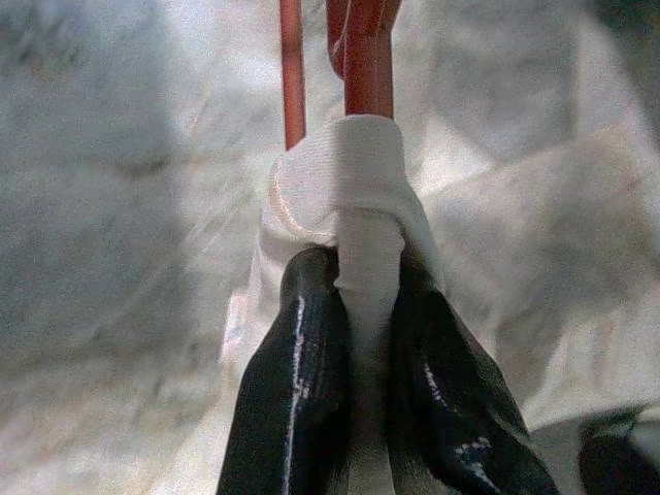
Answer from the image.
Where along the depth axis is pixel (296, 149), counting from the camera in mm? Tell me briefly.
Roughly 87 mm.
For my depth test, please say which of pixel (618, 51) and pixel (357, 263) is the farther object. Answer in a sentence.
It's pixel (618, 51).
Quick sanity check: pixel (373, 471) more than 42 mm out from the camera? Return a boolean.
True
